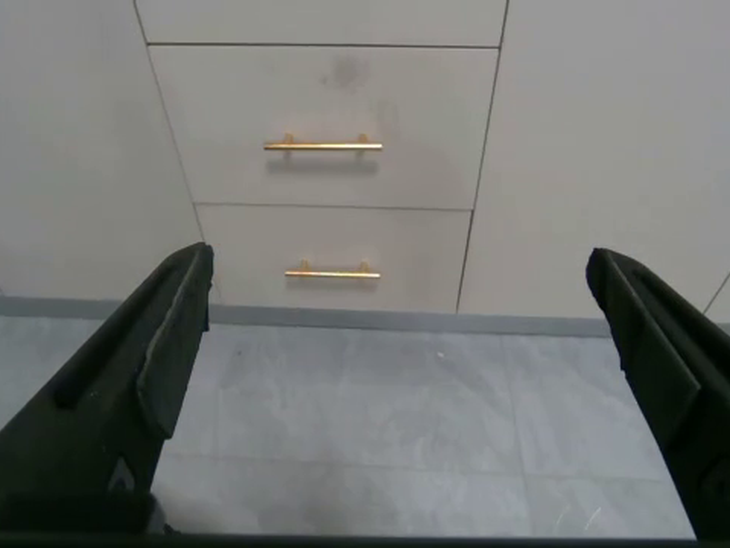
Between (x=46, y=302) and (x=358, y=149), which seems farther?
(x=46, y=302)

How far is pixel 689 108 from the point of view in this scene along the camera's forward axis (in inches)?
25.75

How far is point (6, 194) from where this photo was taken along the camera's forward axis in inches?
31.76

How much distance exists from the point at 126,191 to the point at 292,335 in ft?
1.265

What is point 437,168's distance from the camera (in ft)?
2.395

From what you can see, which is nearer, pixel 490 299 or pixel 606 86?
pixel 606 86

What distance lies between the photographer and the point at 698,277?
2.841 ft

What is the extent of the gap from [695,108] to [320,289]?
640 millimetres

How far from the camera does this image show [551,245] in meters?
0.837

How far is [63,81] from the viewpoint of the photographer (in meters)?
0.655

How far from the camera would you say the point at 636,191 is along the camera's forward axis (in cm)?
75.1

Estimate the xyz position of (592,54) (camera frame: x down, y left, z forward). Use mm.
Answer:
(-274, -283, 614)

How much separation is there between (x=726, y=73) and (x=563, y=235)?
304mm

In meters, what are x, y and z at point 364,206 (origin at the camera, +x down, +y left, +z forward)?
(-0.106, 0.001, 0.775)

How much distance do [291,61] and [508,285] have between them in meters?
0.525

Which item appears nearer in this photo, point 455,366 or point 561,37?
point 561,37

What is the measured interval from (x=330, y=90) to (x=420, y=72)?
0.118 metres

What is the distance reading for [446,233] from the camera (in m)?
0.813

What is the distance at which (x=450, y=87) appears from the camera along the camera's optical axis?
0.647 metres

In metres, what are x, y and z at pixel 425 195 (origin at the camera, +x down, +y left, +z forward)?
(-0.120, -0.092, 0.763)

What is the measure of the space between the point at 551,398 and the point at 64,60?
89.3 cm
